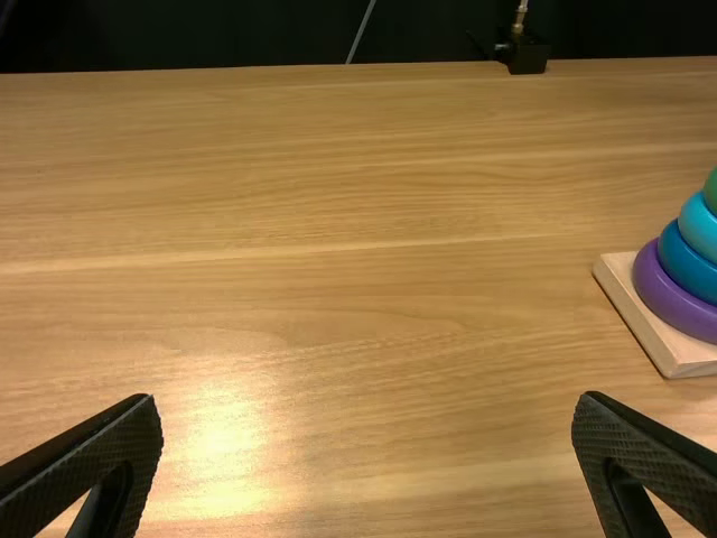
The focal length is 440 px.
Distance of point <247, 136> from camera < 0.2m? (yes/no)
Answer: No.
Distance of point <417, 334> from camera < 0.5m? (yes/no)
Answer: Yes.
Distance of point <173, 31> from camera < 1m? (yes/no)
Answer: Yes.
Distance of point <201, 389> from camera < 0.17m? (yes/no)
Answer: No.
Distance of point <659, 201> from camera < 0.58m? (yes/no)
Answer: Yes.
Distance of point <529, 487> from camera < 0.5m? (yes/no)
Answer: Yes.
